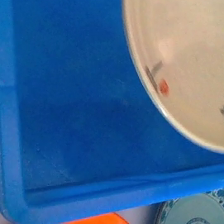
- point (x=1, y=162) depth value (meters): 0.16
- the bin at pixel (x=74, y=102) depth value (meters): 0.30
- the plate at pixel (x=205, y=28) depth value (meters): 0.22
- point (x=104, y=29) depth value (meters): 0.33
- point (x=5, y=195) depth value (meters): 0.16
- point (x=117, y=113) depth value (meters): 0.32
